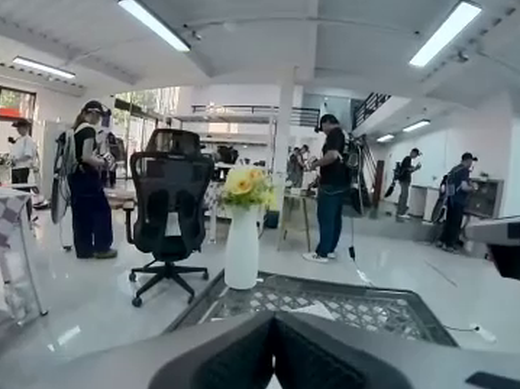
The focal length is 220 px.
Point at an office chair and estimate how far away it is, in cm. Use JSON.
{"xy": [168, 207], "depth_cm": 131.5}
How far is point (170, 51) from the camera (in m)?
2.951
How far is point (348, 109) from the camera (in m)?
5.447
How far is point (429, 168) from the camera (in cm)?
460.8
